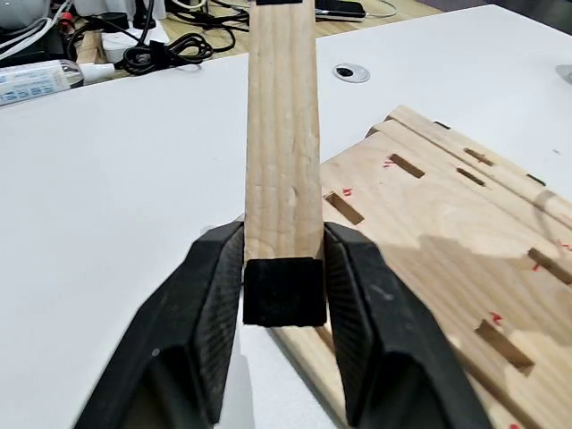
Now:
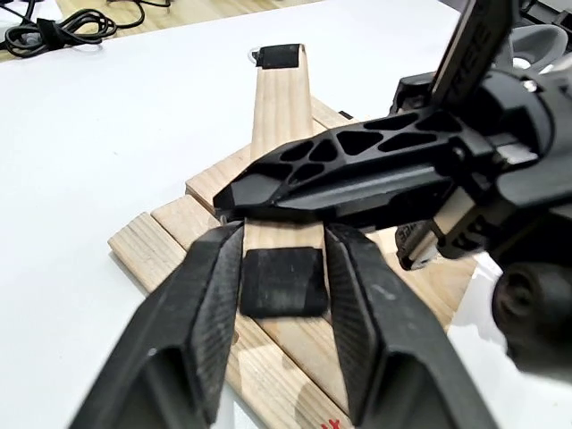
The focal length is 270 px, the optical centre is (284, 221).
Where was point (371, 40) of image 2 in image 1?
[456, 53]
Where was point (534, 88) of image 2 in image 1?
out of view
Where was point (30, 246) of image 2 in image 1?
[143, 236]
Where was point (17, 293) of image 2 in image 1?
[129, 278]
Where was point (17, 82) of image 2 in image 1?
[131, 95]
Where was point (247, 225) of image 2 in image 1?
moved
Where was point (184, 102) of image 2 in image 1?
hidden
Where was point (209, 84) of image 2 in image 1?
hidden
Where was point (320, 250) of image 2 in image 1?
moved
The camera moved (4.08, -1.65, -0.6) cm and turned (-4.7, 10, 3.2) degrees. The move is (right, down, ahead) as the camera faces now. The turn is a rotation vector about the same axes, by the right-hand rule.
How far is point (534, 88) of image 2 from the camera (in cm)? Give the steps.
Match in image 1: out of view, so can't triangulate
Depth by eye: about 8.6 cm
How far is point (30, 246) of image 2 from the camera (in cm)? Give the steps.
Match in image 1: (143, 236)
Lens distortion: small
With the camera's turn undone = (143, 236) rotated by (4.7, -10, -3.2) degrees = (77, 224)
Parallax in x = 77 - 30 = 47 px
Pixels from centre = 77 - 284 = -207 px
Depth = (focal length * move right - pixels from centre * move ahead) / parallax = (270 * 4.08 - (-207) * (-0.6)) / 47 = (1101.6 - 124.2) / 47 = 977.4 / 47 = 20.8 cm
